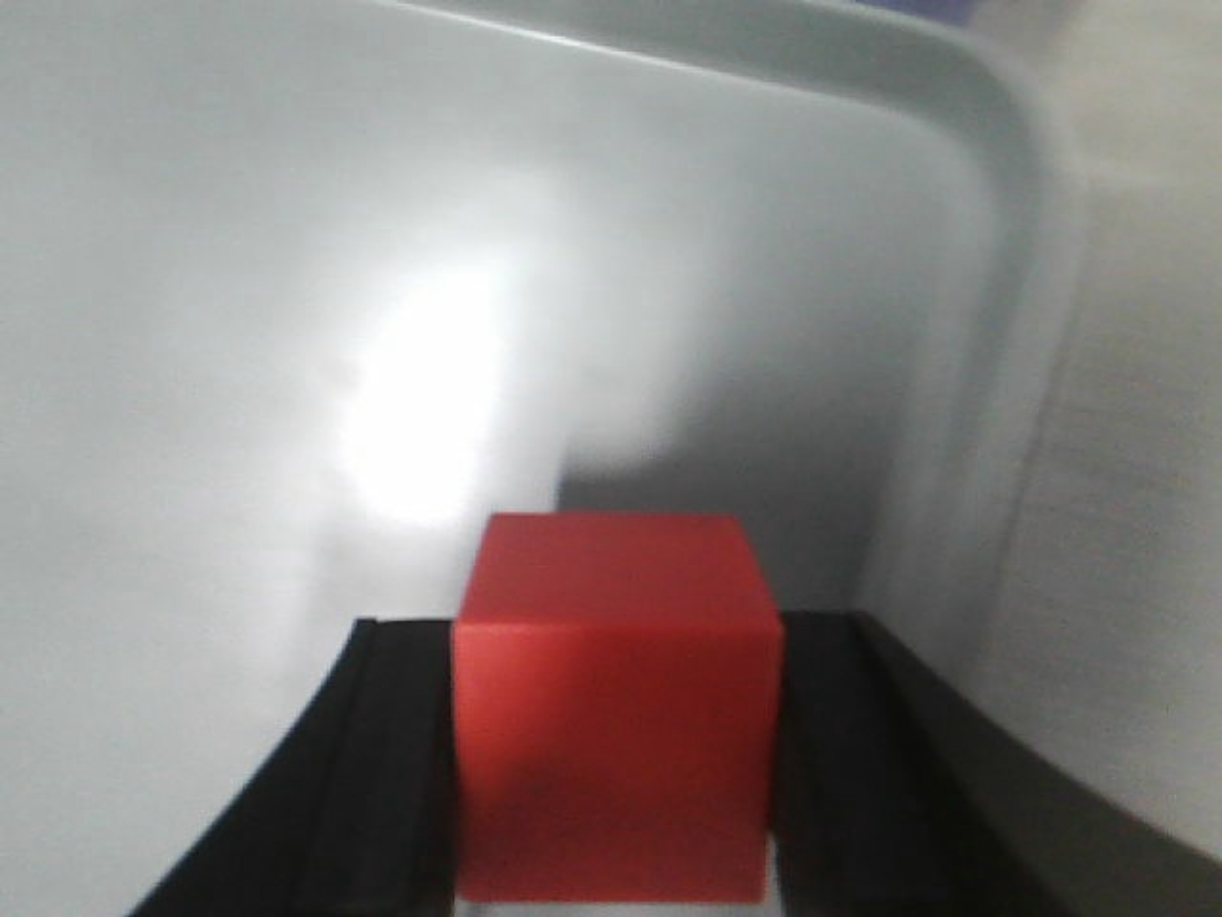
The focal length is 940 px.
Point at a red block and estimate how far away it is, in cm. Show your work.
Position in the image: (617, 635)
Opposite edges: (455, 706), (776, 706)
Size in pixels = 776 - 455 = 321 px
True size ≈ 3.4 cm
Depth = focal length · true size / size in pixels = 940 · 3.4 / 321 = 10.0 cm
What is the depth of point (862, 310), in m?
0.180
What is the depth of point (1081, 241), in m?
0.166
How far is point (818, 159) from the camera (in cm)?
17.9
